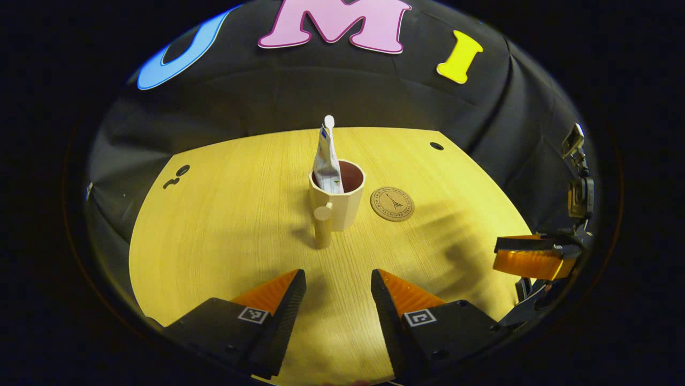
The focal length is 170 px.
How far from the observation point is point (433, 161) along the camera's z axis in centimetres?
46.7

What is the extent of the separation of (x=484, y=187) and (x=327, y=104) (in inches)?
22.62

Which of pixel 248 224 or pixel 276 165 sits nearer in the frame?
pixel 248 224

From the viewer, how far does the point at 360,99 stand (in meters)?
0.422

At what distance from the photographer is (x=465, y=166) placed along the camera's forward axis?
0.481 metres

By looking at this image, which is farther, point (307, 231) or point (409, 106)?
point (409, 106)

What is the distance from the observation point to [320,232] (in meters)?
0.203

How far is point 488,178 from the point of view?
1.515ft

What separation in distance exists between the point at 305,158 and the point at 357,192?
9.60 inches

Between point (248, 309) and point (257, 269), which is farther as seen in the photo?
point (257, 269)

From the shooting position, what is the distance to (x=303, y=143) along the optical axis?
1.489ft

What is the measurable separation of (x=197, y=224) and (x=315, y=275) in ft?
0.849

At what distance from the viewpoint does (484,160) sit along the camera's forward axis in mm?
638

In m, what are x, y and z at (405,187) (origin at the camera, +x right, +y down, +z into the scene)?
(0.148, -0.026, 0.374)

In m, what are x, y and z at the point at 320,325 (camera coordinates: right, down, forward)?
(-0.030, 0.202, 0.174)

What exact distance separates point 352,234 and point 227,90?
48.5 cm

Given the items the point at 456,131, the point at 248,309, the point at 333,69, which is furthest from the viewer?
the point at 456,131

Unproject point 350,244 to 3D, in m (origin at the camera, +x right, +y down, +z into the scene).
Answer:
(0.015, 0.086, 0.270)

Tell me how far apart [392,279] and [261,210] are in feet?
0.849

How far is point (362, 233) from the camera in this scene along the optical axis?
0.286m

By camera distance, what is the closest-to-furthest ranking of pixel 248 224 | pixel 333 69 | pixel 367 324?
pixel 367 324, pixel 248 224, pixel 333 69

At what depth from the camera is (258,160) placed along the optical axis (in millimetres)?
389

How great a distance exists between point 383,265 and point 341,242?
81mm
